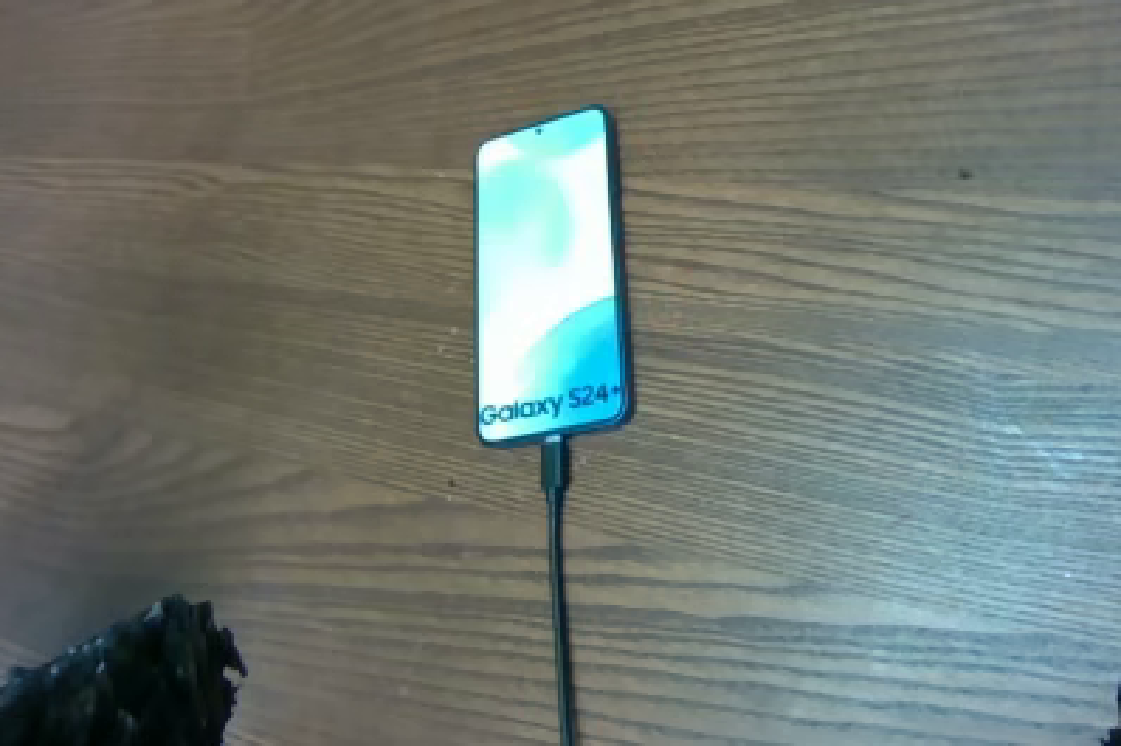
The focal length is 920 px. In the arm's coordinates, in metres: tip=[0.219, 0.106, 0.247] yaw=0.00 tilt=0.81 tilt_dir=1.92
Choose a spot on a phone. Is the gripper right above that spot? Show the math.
Phone: at (553, 336)
Going straight down, the gripper lands at: (930, 636)
Offset right in the image ≈ -0.155 m
Offset up in the image ≈ 0.126 m
Image right, in the arm's axes = (cos(yaw), sin(yaw)) = (cos(0.00), sin(0.00)) = (1.000, 0.000)
Image up, in the arm's axes = (-sin(yaw), cos(yaw)) = (0.000, 1.000)
Move = offset right × image right + offset up × image up = -0.155 × (1.000, 0.000) + 0.126 × (0.000, 1.000) = (-0.155, 0.126) m
Goal = tip + move = (0.219, 0.106) + (-0.155, 0.126) = (0.064, 0.232) m
Length of the move = √((-0.155)² + 0.126²) = 0.200 m
Lined up (within 0.02 m)? 0.200 ≥ 0.02, so no
